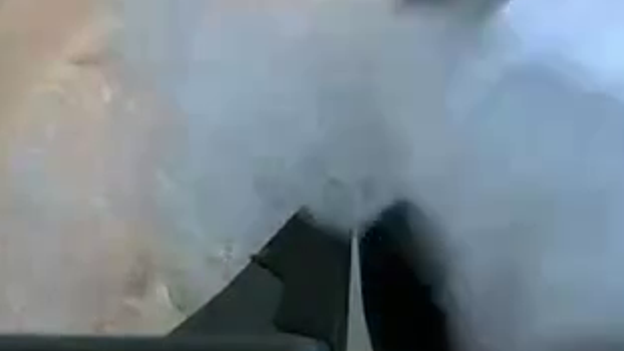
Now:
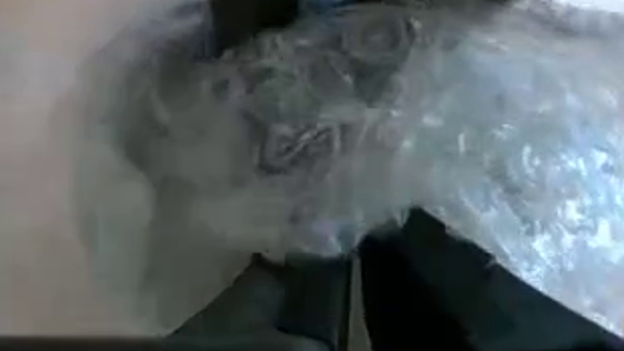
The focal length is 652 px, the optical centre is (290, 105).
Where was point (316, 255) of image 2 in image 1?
on the gripper
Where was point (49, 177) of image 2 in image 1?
[55, 228]
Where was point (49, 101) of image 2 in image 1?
[56, 155]
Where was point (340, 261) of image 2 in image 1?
on the gripper
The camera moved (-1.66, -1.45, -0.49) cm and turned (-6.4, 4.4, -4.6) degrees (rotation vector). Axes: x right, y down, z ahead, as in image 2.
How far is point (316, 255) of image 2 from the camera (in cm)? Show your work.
Match in image 1: it moves with the camera, so can't triangulate
Depth ~ 7.7 cm
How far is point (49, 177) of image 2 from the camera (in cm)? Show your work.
Match in image 1: (55, 228)
Lens distortion: small
Without the rotation = (55, 228) rotated by (6.4, -4.4, 4.6) degrees = (-6, 135)
Parallax in x = -6 - 49 = -55 px
Pixels from centre = -6 - 290 = -296 px
Depth = (focal length * move right - pixels from centre * move ahead) / parallax = (652 * (-1.66) - (-296) * (-0.49)) / (-55) = (-1082.32 - 145.04) / (-55) = -1227.36 / (-55) = 22.3 cm
